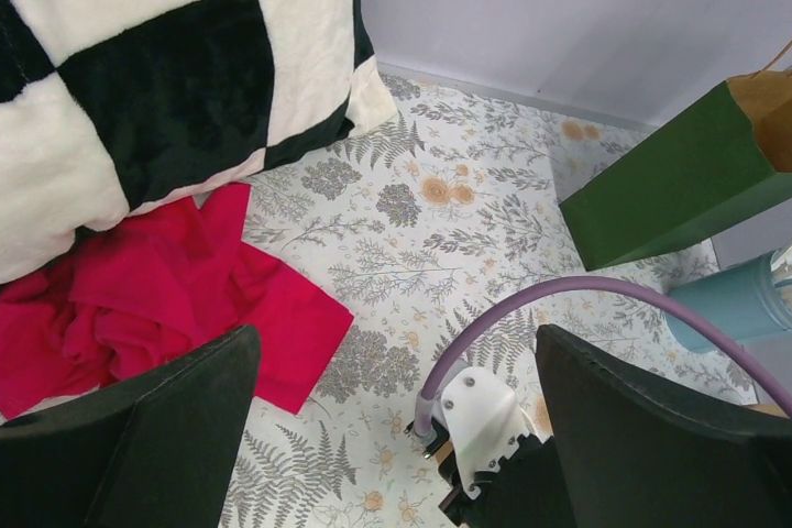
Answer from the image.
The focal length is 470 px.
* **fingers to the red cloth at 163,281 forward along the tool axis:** 16 centimetres
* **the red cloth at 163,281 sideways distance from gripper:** left by 20 centimetres
